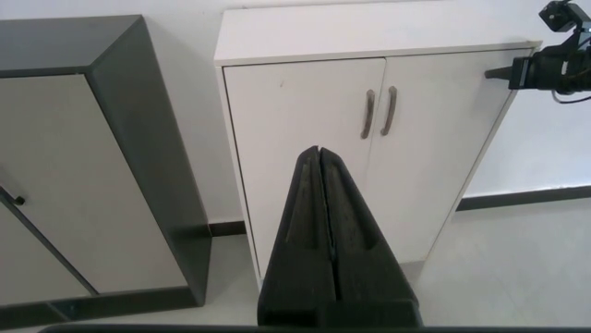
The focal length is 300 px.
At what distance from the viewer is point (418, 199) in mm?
693

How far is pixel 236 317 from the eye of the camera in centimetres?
92.4

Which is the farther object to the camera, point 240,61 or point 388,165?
point 388,165

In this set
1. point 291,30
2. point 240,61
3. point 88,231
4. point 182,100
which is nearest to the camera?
point 240,61

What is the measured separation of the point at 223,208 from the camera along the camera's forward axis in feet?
3.46

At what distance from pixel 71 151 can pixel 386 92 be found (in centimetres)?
52.8

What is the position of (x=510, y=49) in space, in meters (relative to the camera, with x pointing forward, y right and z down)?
(0.475, 0.340, -0.187)

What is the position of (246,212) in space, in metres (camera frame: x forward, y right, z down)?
(0.660, -0.099, 0.090)

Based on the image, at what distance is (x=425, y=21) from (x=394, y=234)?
49.0 centimetres

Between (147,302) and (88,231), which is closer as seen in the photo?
(88,231)

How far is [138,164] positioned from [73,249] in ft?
1.00

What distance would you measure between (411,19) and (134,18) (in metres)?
0.54

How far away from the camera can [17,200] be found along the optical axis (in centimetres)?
57.0

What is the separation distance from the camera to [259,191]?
0.62m

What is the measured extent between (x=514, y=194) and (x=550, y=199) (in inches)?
5.98

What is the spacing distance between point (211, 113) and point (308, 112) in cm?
38.6

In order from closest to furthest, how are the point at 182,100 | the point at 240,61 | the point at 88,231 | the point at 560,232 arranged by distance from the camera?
the point at 240,61 < the point at 88,231 < the point at 182,100 < the point at 560,232

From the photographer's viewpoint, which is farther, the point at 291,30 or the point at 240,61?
the point at 291,30

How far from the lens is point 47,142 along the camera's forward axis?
19.61 inches

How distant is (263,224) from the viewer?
696 mm

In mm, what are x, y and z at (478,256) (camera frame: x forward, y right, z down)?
(1054, 645, 299)

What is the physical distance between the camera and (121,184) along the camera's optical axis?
0.57 metres

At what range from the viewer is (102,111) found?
1.534 ft
